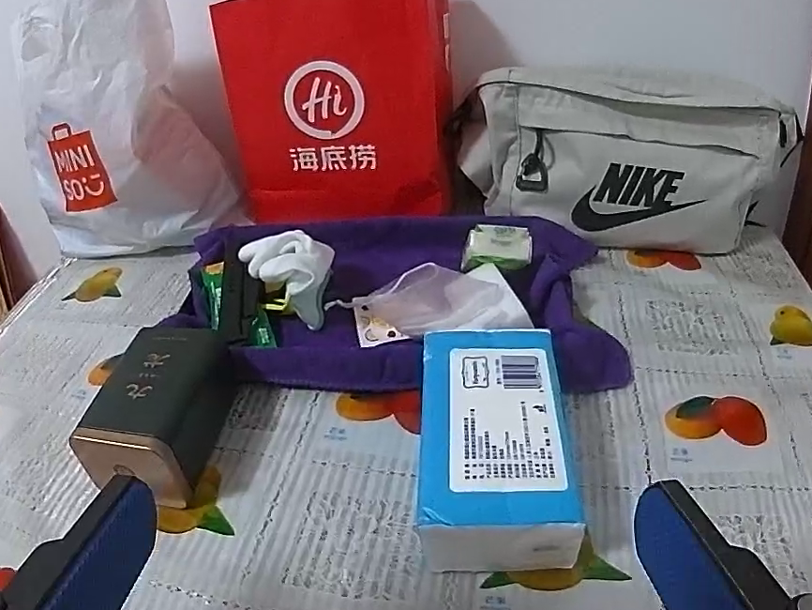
> Jaw opening for the tissue pack at (496, 439)? Give it in m. Answer in JSON.
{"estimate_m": 0.087}
